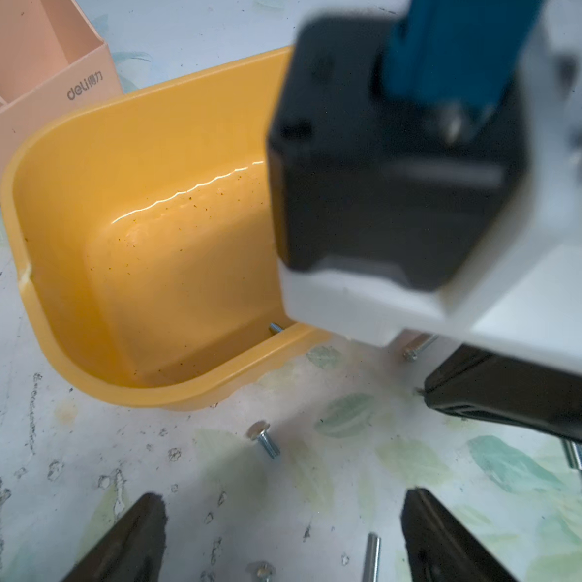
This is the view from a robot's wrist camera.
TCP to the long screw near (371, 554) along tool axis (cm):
2.5
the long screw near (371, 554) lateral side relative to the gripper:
right
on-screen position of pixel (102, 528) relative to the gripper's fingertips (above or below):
below
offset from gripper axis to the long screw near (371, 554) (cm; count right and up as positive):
[3.9, -7.6]
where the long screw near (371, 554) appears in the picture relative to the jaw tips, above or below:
below
